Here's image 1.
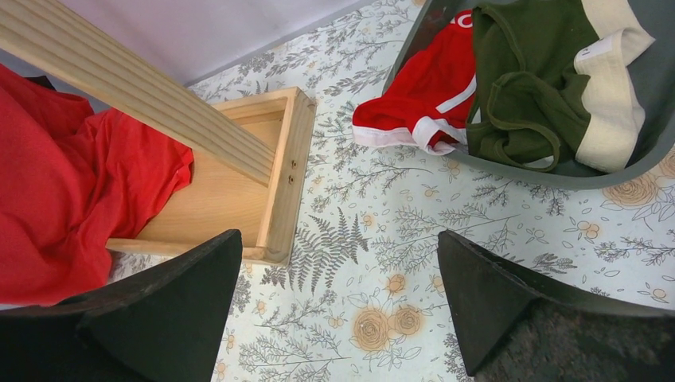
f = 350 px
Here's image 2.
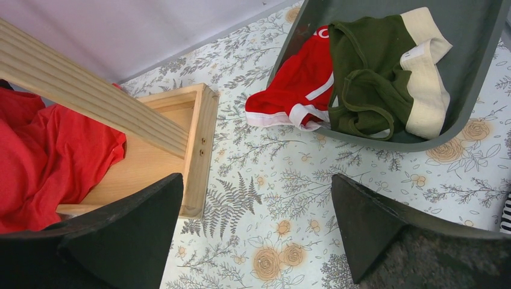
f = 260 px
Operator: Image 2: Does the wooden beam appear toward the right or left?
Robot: left
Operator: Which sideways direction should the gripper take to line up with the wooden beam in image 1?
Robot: left
